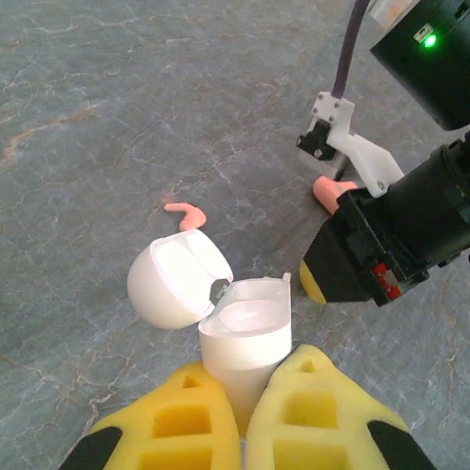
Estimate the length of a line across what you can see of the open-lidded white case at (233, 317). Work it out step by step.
Real span ≈ 3.9 cm
Edge pixels: (165, 238), (275, 366)
Span in pixels = √((275 − 165)² + (366 − 238)²) = 169 px
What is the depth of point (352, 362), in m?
0.292
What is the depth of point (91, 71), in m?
0.338
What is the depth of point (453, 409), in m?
0.309
